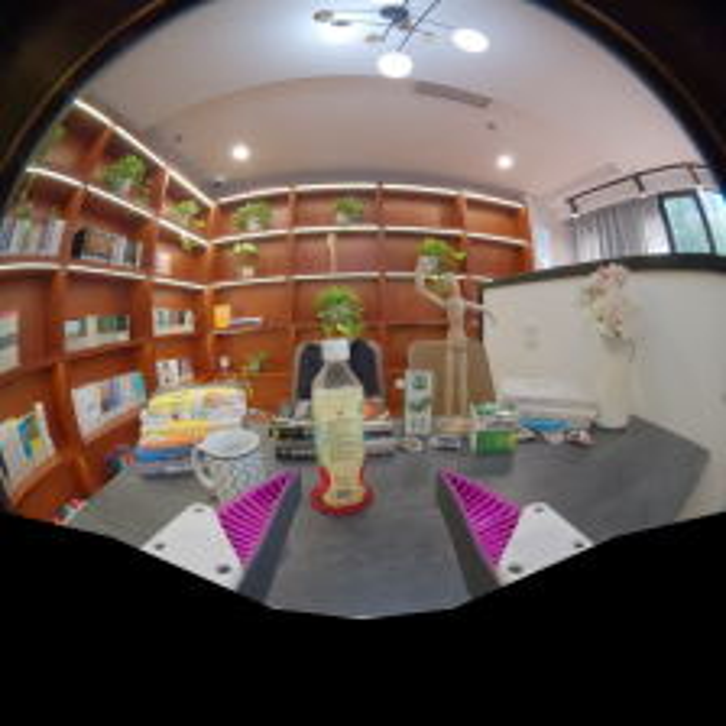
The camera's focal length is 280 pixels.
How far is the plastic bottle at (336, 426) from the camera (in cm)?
33.6
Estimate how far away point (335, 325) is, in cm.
240.8
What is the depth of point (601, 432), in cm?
45.8
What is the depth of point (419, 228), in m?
2.437
